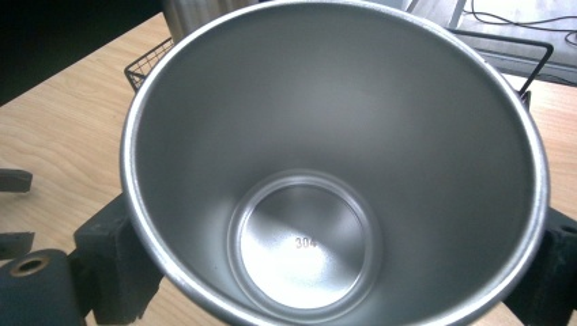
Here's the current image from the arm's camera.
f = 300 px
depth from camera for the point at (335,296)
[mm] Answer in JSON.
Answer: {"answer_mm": 103}
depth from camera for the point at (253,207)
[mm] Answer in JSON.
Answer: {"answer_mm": 124}
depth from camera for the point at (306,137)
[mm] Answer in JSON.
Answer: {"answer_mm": 117}
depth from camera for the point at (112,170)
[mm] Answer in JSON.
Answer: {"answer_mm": 335}
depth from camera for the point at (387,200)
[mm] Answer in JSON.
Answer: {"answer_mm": 110}
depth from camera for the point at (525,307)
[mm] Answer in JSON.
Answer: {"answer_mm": 68}
